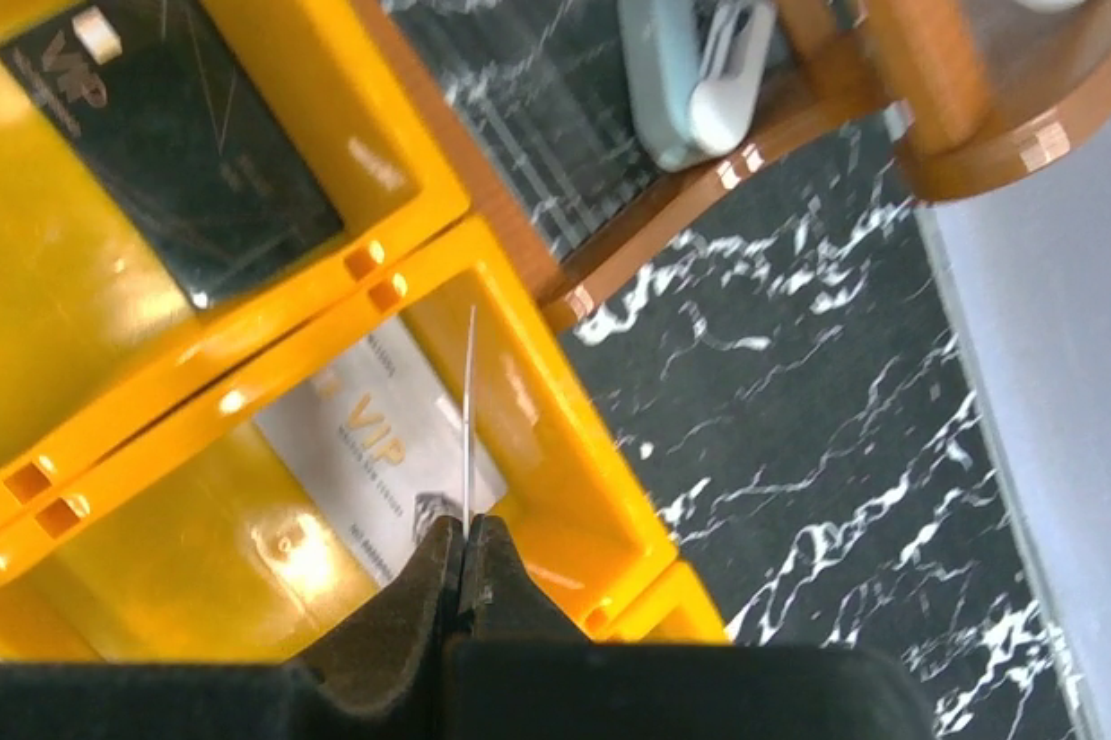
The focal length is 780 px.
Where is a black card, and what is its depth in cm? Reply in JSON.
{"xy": [176, 135], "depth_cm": 23.6}
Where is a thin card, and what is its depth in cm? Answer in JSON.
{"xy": [469, 385], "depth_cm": 25.0}
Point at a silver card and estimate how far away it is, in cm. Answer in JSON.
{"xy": [376, 451], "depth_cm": 27.3}
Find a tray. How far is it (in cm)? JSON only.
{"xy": [286, 343], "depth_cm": 18.6}
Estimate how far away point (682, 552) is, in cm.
33.8
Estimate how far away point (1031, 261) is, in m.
0.381
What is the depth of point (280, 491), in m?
0.260
